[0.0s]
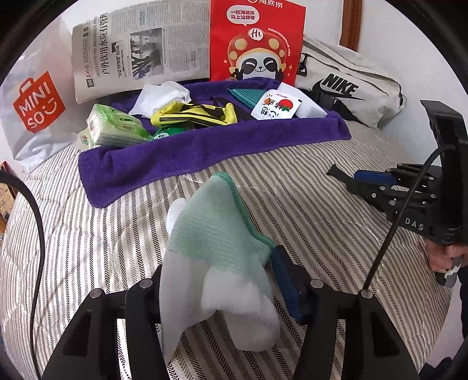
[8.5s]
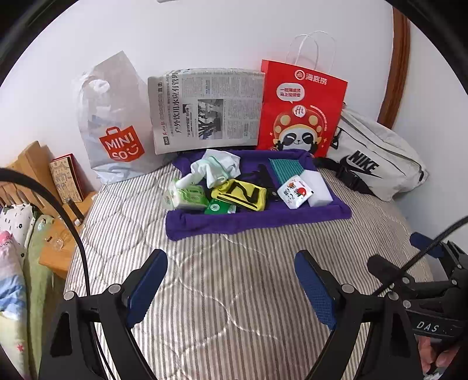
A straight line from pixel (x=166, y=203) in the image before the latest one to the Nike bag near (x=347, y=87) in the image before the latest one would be 47.9 cm long.
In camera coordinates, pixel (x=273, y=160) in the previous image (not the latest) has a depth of 19.7 cm.
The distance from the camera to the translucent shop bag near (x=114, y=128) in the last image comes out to 28.3 cm.
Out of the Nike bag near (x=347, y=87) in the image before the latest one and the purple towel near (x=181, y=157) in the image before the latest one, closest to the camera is the purple towel.
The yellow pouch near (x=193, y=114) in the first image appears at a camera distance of 18.0 cm.
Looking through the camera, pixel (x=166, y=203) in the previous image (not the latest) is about 15.3 cm away.
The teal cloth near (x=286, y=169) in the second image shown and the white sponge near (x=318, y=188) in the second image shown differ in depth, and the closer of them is the white sponge.
